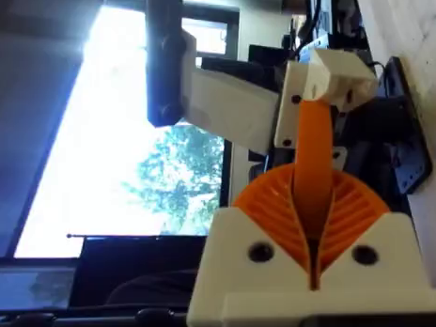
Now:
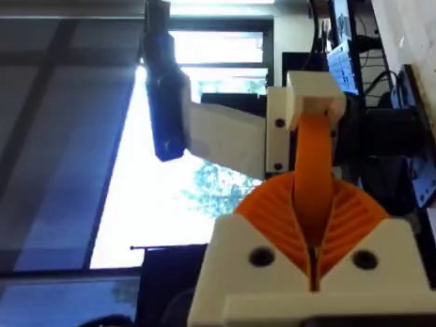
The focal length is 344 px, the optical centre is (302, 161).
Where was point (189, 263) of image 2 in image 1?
[134, 255]
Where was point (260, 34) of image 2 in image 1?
[224, 25]
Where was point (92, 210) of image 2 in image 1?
[22, 193]
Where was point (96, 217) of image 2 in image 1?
[26, 202]
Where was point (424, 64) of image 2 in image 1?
[415, 56]
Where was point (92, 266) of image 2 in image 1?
[18, 255]
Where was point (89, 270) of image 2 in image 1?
[14, 259]
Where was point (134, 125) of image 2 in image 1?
[79, 105]
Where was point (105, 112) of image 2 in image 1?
[47, 87]
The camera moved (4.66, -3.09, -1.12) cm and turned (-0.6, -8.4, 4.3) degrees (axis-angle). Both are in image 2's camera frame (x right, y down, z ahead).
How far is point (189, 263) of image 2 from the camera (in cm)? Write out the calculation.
Match in image 1: (134, 255)
Lens distortion: small
Corrected for the turn = (134, 255) rotated by (0.6, 8.4, -4.3) degrees = (200, 256)
Disparity in x = 200 − 189 = 11 px
Pixels from centre = 200 − 302 = -102 px
Depth = (focal length × move right − pixels from centre × move ahead) / disparity = (344 × 4.66 − (-102) × (-1.12)) / 11 = (1603.04 − 114.24) / 11 = 1488.8 / 11 = 135.3 cm
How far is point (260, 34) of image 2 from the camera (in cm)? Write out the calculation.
Match in image 1: (224, 25)
Lens distortion: small
Corrected for the turn = (224, 25) rotated by (0.6, 8.4, -4.3) degrees = (266, 28)
Disparity in x = 266 − 260 = 6 px, too small to triangulate
Depth by eye ≈ 225.3 cm
